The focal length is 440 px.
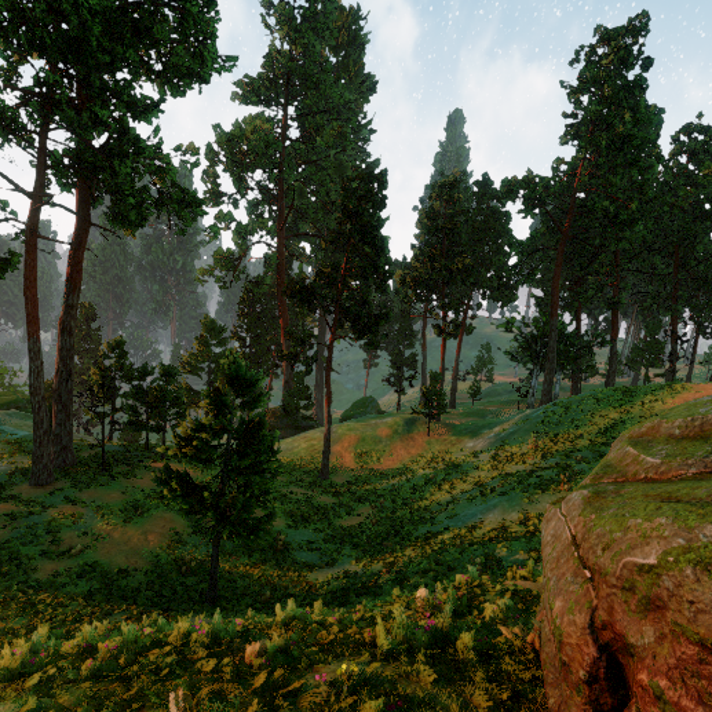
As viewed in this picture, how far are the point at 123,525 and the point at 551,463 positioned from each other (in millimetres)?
21927

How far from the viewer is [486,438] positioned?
37.6 m

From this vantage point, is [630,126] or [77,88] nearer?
[77,88]

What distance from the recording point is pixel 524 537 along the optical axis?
15.1m

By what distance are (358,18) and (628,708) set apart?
281 ft

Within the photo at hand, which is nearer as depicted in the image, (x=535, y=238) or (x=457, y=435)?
(x=457, y=435)

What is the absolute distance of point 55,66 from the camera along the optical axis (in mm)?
22549

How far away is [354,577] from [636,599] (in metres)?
16.1

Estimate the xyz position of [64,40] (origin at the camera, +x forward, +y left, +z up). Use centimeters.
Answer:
(1977, 1284, 1374)

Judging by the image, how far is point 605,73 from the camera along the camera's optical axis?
144 feet

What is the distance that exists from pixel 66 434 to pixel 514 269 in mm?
43268

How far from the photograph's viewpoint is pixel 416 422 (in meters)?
44.7

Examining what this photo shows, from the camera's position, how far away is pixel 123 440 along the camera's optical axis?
2212 inches

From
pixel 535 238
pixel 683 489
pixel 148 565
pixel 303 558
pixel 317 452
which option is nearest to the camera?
pixel 683 489

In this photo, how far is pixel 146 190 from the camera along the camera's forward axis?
25.9 meters

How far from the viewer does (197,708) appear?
3.71 m

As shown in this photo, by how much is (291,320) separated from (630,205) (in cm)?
4394

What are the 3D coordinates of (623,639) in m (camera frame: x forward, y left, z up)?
(2.56, -1.57, -1.68)

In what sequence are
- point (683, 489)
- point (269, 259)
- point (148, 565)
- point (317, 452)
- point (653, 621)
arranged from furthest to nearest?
point (269, 259), point (317, 452), point (148, 565), point (683, 489), point (653, 621)

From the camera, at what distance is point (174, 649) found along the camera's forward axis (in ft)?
17.7

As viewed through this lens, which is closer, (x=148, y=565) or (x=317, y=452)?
(x=148, y=565)

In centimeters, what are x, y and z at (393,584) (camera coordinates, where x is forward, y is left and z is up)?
(1460, -125, -784)

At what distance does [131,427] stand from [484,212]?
160 feet
